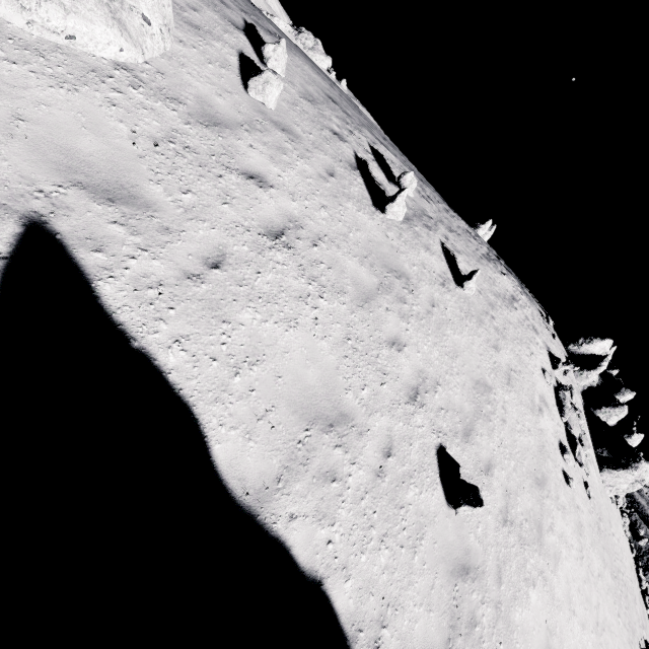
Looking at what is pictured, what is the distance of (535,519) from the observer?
886cm

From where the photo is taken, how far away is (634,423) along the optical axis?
21375 millimetres

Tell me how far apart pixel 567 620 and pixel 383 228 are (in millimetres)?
11257

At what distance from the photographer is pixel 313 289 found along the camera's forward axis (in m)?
5.65

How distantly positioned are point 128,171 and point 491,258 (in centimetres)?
1670

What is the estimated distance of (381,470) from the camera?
5.32m

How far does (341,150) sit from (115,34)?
17.2 ft

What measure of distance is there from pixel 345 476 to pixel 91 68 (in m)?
6.65

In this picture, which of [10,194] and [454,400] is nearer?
[10,194]

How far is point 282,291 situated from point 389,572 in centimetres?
449

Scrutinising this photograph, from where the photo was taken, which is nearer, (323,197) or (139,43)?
(139,43)

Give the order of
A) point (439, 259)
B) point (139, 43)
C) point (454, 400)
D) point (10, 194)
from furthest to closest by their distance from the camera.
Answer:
point (439, 259), point (454, 400), point (139, 43), point (10, 194)

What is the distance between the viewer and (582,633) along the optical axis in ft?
29.4

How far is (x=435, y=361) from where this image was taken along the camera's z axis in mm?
7590

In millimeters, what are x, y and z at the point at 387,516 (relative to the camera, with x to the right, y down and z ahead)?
(993, 3012, 5086)

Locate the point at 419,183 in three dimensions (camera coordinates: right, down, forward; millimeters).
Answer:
(3776, -5633, 12922)

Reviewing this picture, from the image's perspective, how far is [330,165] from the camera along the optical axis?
25.0 ft

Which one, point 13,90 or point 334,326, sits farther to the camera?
point 334,326

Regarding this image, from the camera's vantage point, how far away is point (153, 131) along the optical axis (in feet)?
15.2

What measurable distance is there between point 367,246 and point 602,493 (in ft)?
68.8

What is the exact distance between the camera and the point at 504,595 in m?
6.62

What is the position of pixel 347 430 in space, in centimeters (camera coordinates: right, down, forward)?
(36, 166, 509)

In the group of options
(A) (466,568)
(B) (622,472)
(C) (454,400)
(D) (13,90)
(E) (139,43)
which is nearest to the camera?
(D) (13,90)
